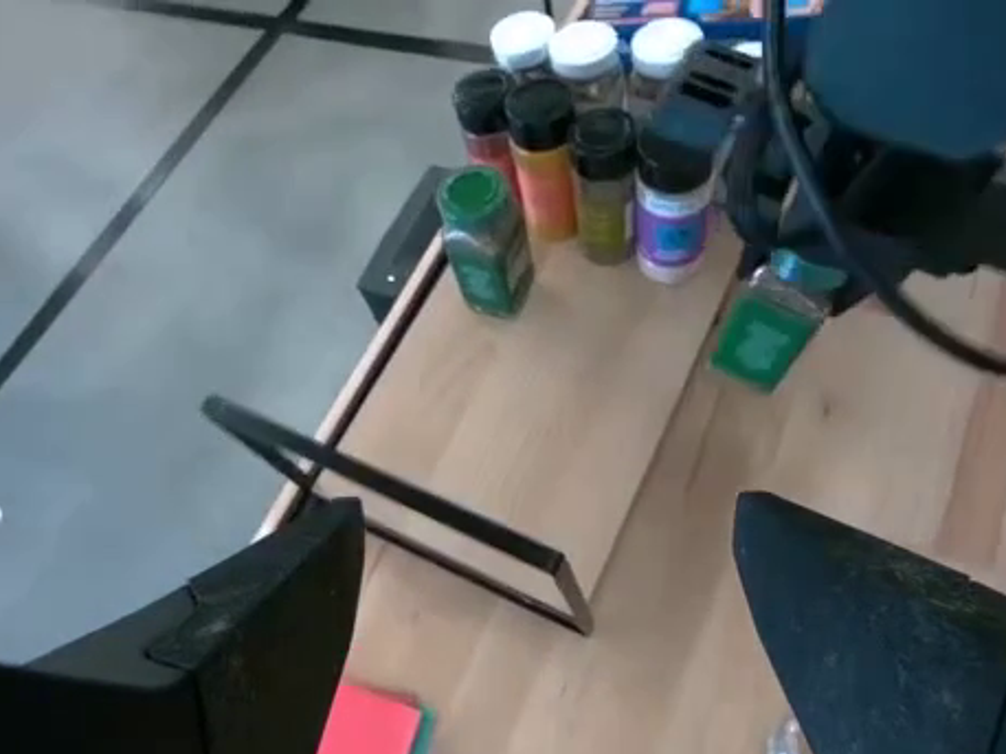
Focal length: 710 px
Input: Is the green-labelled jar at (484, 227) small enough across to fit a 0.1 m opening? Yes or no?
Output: yes
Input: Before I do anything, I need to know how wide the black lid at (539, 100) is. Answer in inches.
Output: 1.6 in
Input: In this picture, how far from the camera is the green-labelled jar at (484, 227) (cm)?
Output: 42.6 cm
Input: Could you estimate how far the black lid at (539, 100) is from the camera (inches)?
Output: 17.7 in
